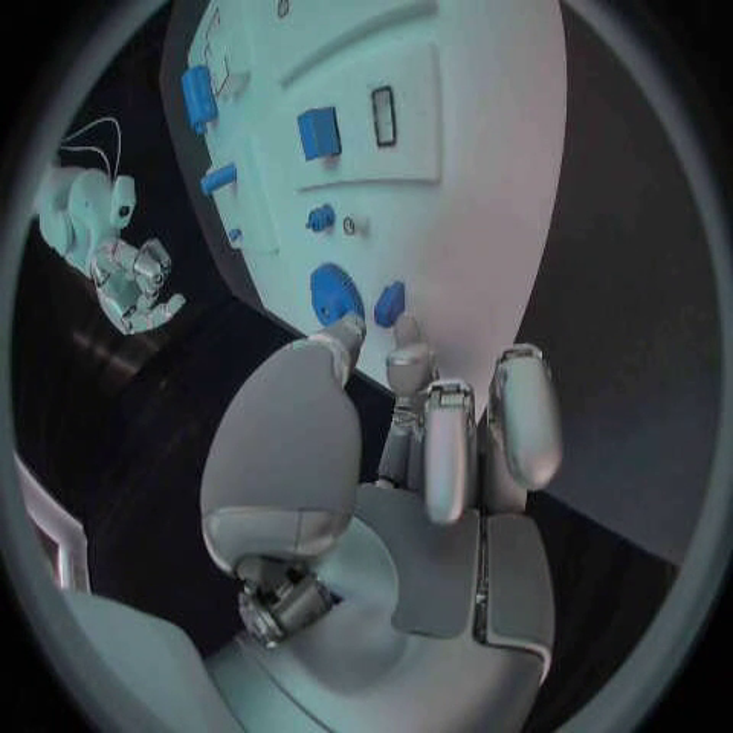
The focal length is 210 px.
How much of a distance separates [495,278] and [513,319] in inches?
0.93

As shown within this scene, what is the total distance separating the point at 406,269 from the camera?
13.3 centimetres

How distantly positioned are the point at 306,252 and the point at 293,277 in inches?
2.04

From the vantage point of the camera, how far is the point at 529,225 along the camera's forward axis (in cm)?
7.1

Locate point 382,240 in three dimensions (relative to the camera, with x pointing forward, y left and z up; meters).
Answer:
(0.132, -0.009, 0.069)

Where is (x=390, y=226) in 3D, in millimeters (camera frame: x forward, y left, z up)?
(121, -13, 72)

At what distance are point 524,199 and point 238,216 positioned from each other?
30.0 cm

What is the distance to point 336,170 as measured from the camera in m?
0.110

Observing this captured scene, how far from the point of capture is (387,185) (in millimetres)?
104

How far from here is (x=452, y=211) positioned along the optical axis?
0.301 ft

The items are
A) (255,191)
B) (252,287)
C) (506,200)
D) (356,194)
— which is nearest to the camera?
(506,200)

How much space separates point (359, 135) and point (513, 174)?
0.082 meters

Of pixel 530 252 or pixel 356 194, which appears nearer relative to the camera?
pixel 530 252

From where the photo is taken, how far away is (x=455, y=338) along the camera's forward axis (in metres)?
0.140

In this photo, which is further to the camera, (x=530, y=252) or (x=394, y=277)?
(x=394, y=277)

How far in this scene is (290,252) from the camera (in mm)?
208

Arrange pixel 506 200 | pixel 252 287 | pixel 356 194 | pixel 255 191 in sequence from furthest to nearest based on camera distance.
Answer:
pixel 252 287 > pixel 255 191 > pixel 356 194 > pixel 506 200

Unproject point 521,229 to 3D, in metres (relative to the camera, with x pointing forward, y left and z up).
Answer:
(0.075, -0.073, 0.052)

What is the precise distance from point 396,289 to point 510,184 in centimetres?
8.8

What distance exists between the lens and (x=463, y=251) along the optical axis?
0.333 ft

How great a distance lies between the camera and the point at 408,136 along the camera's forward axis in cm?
7.7

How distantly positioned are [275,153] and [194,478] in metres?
0.856
